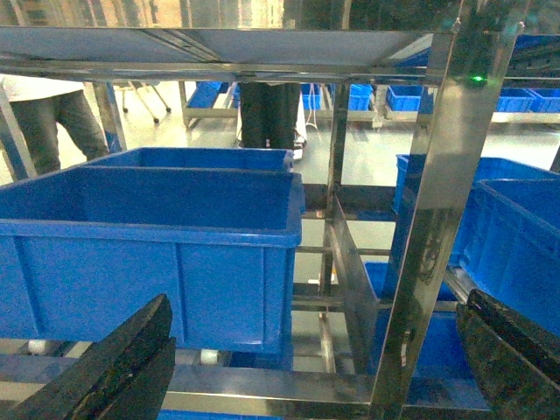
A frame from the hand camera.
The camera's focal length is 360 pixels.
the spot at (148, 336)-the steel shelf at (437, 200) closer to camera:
the spot at (148, 336)
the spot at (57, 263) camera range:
42.0 cm
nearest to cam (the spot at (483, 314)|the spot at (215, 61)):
the spot at (483, 314)
